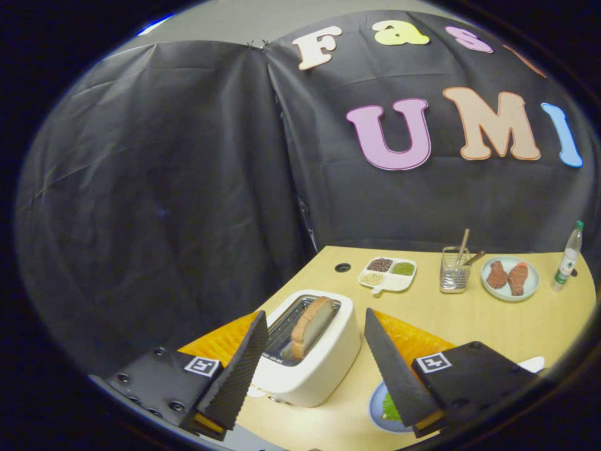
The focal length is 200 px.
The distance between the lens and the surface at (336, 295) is 31.6 cm.
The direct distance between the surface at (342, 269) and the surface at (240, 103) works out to 89.4 cm.
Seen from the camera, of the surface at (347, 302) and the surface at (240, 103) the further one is the surface at (240, 103).
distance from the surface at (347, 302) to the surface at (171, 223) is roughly 58.1 cm
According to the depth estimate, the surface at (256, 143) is 79.5 cm from the camera.
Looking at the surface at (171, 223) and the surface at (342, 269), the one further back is the surface at (342, 269).
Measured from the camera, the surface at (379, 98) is 61.9 cm away.
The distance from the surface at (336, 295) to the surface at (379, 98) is 81.5 cm.
